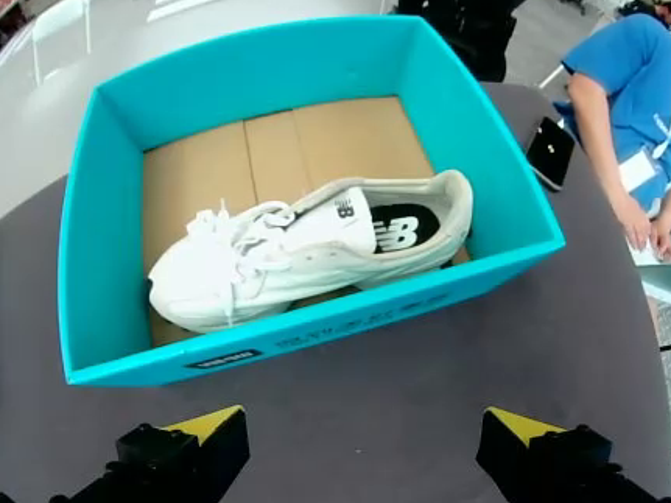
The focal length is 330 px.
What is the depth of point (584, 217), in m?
0.399
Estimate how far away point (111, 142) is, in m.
0.243
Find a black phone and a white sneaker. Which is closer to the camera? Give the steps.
Black phone: pixel (551, 145), depth ~ 41.4 cm
White sneaker: pixel (358, 231), depth ~ 22.4 cm
Compare the depths: 22.4 < 41.4
Closer: white sneaker
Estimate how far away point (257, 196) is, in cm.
33.4
